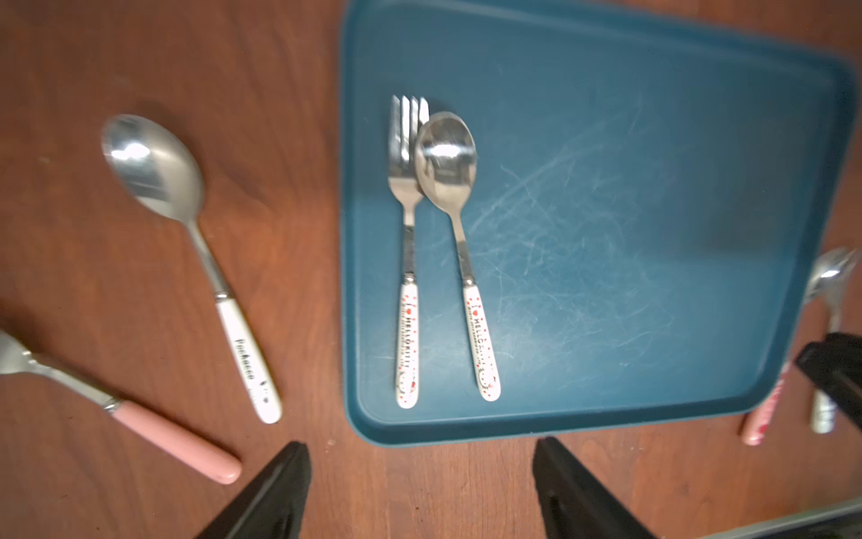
I need to move sideways to line up with the fork at (408, 117), and the move is 1 cm to the left.
Aligning the TCP with the blue tray at (662, 135) requires a shift to the right.
The blue tray at (662, 135) sits 21 cm from the camera.
The left-right offset of the steel spoon at (154, 165) with respect to the end effector is 13 cm to the left.
The steel spoon at (154, 165) appears at a camera distance of 15 cm.
For pointing at the blue tray at (662, 135), the required shift in the wrist image is up.
